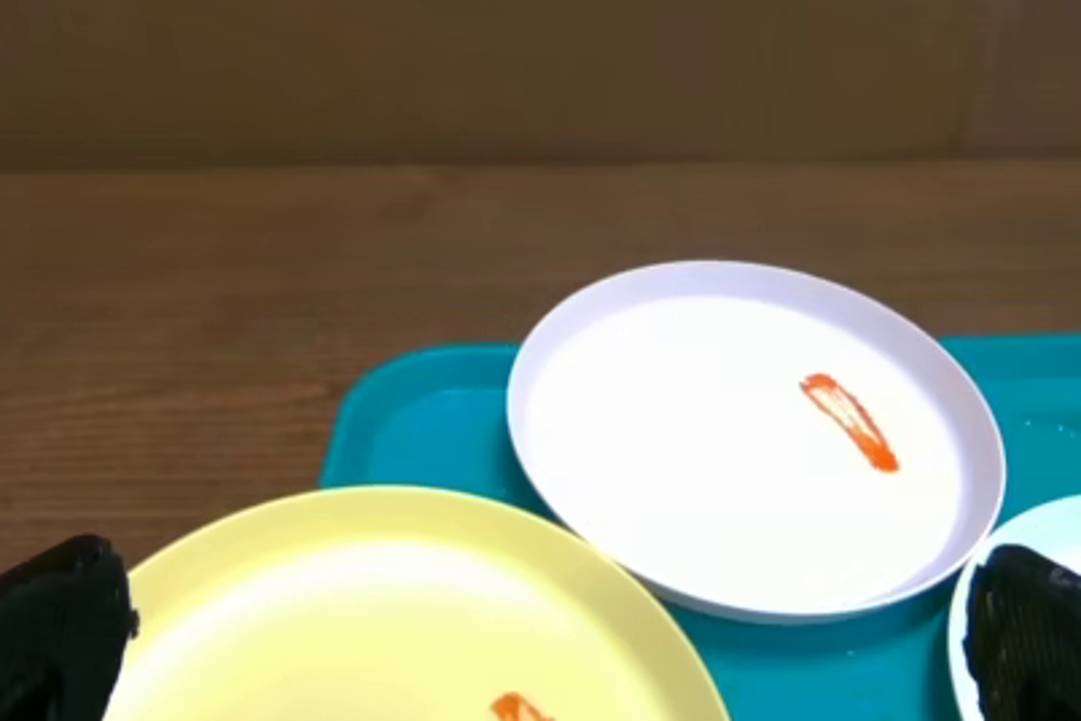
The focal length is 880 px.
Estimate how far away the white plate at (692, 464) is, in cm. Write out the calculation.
Actual span ≈ 18.2 cm
Opposite edges: (512, 382), (997, 503)
Span in pixels = √((997 - 512)² + (503 - 382)²) = 500 px
Depth = focal length · actual span / span in pixels = 880 · 18.2 / 500 = 32.0 cm
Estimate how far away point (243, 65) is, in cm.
59.5
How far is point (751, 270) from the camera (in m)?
0.41
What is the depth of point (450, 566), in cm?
28.8
